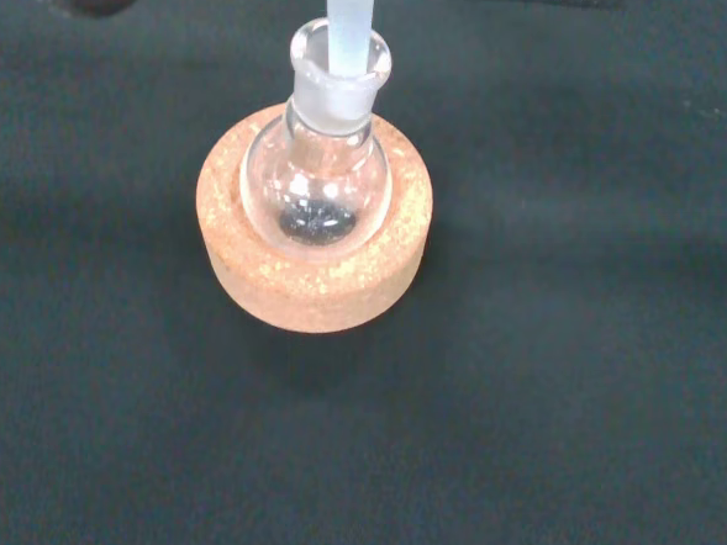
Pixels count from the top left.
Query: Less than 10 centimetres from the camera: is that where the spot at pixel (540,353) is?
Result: No.
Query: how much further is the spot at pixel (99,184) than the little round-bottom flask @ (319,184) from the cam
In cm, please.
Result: 4.6 centimetres.
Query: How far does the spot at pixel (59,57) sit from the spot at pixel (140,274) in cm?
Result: 10.7 centimetres.
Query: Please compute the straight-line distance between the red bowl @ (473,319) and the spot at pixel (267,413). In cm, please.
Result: I don't see a red bowl.
